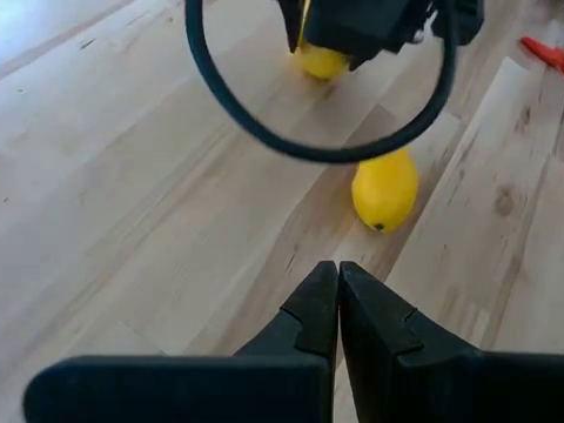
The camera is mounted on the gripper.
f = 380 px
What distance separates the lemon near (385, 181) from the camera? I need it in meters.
I'd estimate 0.268m.
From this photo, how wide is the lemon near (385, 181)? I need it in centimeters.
I'd say 4.8cm.
